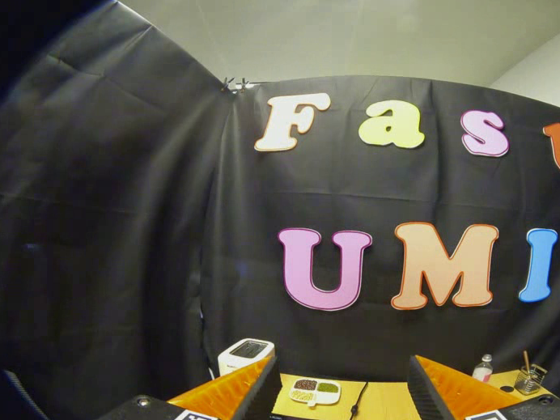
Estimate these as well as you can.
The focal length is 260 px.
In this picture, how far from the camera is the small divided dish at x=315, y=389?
0.622 metres.
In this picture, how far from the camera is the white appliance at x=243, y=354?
0.663 metres.
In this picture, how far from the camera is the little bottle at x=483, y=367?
0.427 metres.
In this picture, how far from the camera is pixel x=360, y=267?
0.772 metres.
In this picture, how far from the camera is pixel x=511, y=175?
0.641 metres.
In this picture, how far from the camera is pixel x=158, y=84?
0.805 metres.
